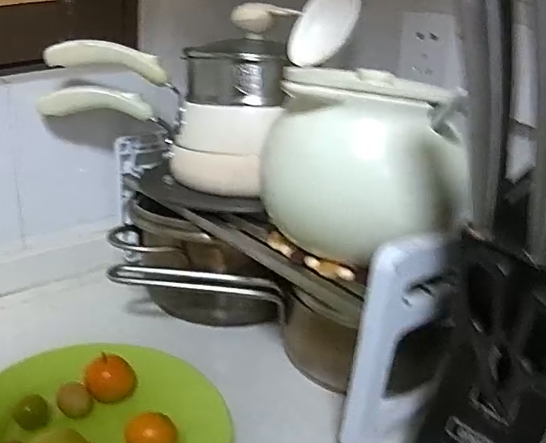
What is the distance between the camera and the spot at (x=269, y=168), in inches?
roughly 14.2in
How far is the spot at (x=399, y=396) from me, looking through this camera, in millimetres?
roughly 353mm
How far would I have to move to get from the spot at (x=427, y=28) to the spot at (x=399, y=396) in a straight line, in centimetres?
roughly 35.7cm
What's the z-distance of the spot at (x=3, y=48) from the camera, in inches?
roughly 20.7in
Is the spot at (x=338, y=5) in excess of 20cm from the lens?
yes
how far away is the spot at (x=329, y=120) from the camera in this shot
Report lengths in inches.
roughly 12.3in
